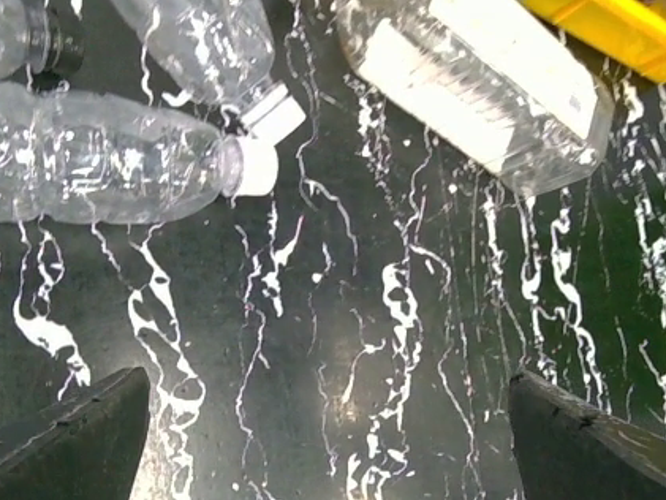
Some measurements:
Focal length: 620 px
[request] Is the surface at x=105, y=122 at less than 43 centimeters from the camera?
[reply] Yep
[request] Would the surface at x=655, y=5 be more than 26 centimeters from the camera in this shot?
[reply] Yep
[request] Depth reading at the surface at x=241, y=321?
[reply] 35.4 centimeters
[request] Which is more close to camera, the surface at x=435, y=432 or the surface at x=277, y=136?
[reply] The surface at x=277, y=136
[request] I want to know how far the surface at x=453, y=374 is from the camera.
[reply] 42.4 centimeters
